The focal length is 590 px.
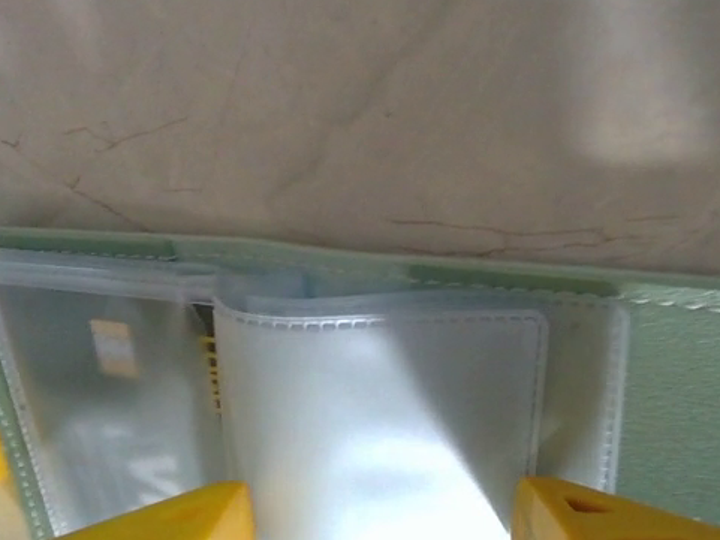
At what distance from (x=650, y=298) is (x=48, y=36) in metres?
0.11

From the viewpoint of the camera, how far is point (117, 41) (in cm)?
9.8

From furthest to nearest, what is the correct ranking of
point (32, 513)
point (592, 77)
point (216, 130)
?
point (32, 513) > point (216, 130) > point (592, 77)

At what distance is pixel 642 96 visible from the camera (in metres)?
0.07

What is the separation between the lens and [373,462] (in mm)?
90

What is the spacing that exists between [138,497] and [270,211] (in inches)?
2.70

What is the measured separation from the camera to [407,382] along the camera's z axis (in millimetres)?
86

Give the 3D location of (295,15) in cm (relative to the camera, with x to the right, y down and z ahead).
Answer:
(-0.9, -3.6, 8.5)

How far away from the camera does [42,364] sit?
0.386ft

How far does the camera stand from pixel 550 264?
0.272 ft

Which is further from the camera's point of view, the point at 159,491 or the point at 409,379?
the point at 159,491

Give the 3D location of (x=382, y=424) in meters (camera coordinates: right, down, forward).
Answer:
(0.003, 0.023, 0.088)

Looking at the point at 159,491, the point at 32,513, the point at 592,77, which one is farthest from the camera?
the point at 32,513

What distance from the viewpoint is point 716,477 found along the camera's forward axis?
0.272 feet

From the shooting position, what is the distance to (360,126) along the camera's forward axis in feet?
0.28

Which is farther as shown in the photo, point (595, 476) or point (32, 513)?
point (32, 513)

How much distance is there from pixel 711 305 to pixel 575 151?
27 millimetres

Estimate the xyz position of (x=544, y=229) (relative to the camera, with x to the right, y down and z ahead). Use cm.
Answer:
(2.6, -0.6, 8.2)

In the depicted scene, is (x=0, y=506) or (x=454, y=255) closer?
(x=454, y=255)

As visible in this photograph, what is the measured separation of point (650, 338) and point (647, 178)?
22 millimetres

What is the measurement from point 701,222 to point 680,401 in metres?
0.03

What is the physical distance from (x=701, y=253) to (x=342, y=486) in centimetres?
6.2

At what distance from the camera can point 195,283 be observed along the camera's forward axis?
0.10 meters
